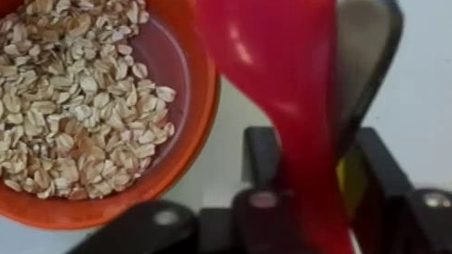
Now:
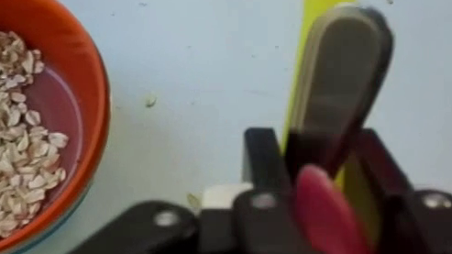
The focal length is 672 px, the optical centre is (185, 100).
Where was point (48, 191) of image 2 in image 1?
[157, 146]
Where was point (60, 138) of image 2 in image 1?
[168, 92]
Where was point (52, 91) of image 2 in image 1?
[158, 41]
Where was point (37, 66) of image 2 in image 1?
[142, 16]
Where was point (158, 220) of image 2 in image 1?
on the gripper
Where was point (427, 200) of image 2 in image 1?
on the gripper
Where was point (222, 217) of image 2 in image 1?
on the gripper
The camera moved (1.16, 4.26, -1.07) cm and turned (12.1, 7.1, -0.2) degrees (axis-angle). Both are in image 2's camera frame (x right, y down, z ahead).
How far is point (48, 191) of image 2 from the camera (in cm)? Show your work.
Match in image 1: (157, 146)
Lens distortion: small
With the camera's turn undone = (157, 146) rotated by (-12.1, -7.1, 0.2) degrees = (69, 294)
Disparity in y = 294 - 191 = 103 px
Pixels from centre = 294 - 100 = 194 px
Depth = (focal length * move down - pixels from centre * move ahead) / disparity = (672 * 4.26 - 194 * (-1.07)) / 103 = (2862.72 - (-207.58)) / 103 = 3070.3 / 103 = 29.8 cm
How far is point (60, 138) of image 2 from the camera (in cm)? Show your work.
Match in image 1: (168, 92)
Lens distortion: small
With the camera's turn undone = (168, 92) rotated by (-12.1, -7.1, 0.2) degrees = (82, 236)
Disparity in y = 236 - 138 = 98 px
Pixels from centre = 236 - 100 = 136 px
Depth = (focal length * move down - pixels from centre * move ahead) / disparity = (672 * 4.26 - 136 * (-1.07)) / 98 = (2862.72 - (-145.52)) / 98 = 3008.24 / 98 = 30.7 cm
